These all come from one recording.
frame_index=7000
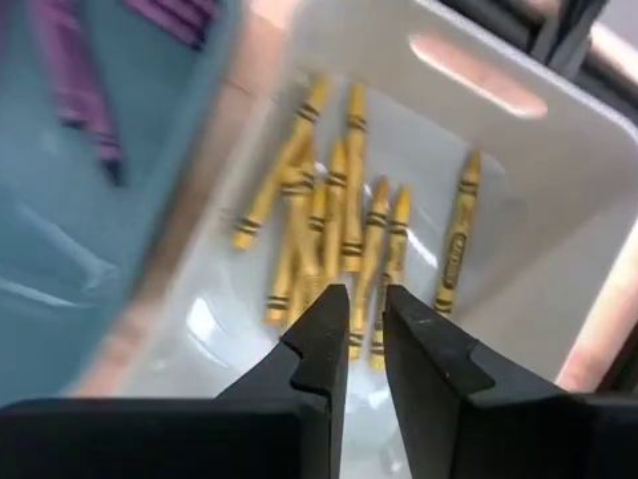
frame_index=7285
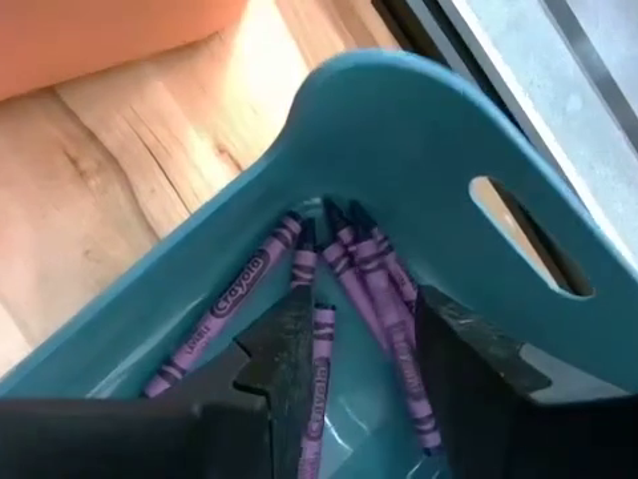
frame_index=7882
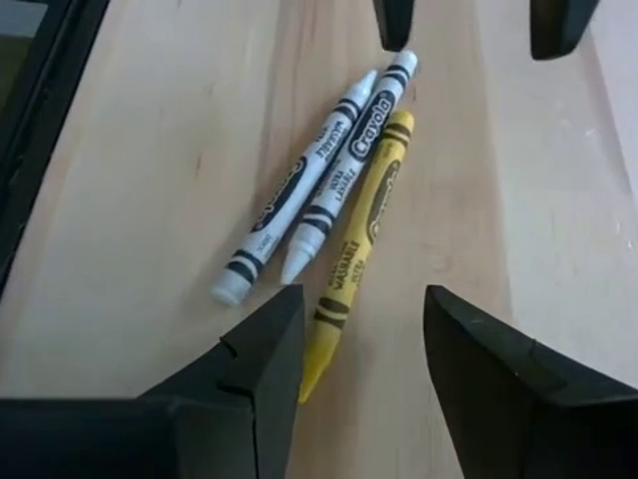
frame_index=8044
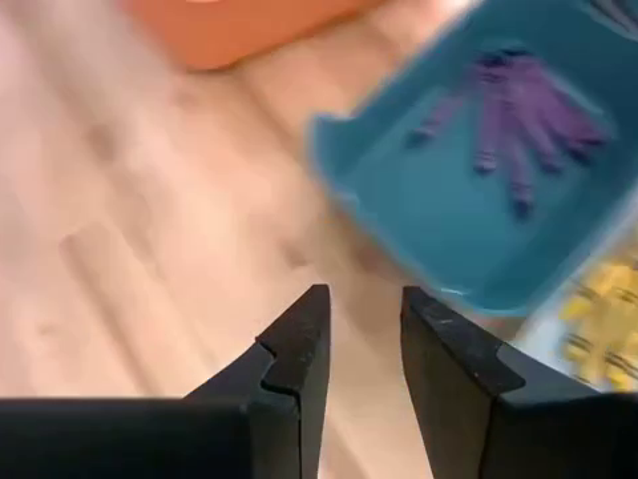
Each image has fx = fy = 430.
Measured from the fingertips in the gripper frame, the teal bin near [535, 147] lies 12.6 centimetres right, 1.1 centimetres up and 19.7 centimetres forward.
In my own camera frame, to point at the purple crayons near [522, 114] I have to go up.
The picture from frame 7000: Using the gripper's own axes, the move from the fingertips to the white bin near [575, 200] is 8.6 centimetres right, 0.9 centimetres up and 7.0 centimetres forward.
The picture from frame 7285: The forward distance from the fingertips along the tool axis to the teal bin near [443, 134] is 2.0 centimetres.
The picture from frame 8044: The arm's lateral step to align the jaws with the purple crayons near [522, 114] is 11.9 centimetres right.
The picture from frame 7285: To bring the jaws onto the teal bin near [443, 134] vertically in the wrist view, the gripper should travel 4.1 centimetres up.
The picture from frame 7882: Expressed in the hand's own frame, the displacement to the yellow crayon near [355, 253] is 0.4 centimetres left, 0.9 centimetres up and 1.5 centimetres forward.
